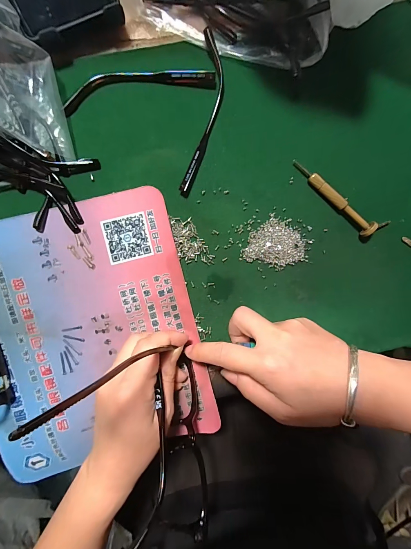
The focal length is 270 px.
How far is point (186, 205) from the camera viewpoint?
0.787ft

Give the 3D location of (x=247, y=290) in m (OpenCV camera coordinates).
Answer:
(0.039, 0.015, 0.249)

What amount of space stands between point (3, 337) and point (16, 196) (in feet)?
0.407

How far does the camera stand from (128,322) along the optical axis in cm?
24.2

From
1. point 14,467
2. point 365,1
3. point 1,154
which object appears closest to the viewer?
point 365,1

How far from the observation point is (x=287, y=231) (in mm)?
246

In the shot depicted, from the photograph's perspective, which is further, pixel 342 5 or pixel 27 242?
pixel 27 242

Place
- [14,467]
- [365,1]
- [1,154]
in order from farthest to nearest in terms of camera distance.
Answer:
1. [14,467]
2. [1,154]
3. [365,1]

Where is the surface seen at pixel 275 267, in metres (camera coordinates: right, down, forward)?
(0.065, -0.006, 0.248)

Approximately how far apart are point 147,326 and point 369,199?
0.784 feet

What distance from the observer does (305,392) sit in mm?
180

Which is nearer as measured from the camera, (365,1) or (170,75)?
(365,1)

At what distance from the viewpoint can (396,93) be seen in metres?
0.239

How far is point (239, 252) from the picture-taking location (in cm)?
24.6

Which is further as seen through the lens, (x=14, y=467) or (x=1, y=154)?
(x=14, y=467)

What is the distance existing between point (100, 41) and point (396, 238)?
0.314 metres

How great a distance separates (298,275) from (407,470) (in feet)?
5.013

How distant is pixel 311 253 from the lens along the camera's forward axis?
0.250 meters

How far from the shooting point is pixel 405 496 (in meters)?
1.188

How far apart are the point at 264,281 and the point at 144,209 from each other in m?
0.127

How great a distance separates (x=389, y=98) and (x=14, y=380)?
0.420 m

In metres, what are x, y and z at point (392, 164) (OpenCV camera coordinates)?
(0.172, -0.101, 0.245)

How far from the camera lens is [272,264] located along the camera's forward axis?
0.248 m
